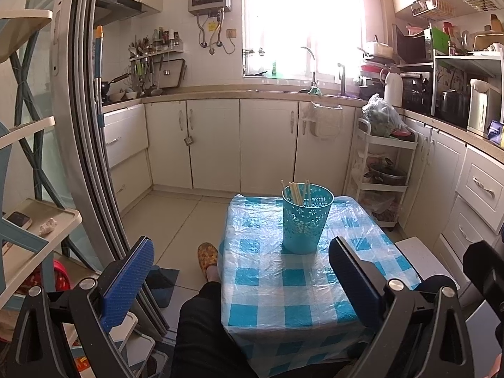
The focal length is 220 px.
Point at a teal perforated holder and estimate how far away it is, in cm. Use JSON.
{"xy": [307, 218], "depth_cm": 48.0}
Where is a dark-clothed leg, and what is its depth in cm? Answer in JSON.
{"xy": [203, 329], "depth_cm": 36.1}
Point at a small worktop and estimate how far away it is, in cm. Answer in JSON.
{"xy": [298, 287], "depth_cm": 43.7}
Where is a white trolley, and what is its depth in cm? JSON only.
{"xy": [385, 188], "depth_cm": 106.4}
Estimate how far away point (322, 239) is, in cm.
59.1
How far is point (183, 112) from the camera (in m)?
1.394
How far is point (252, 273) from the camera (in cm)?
48.5
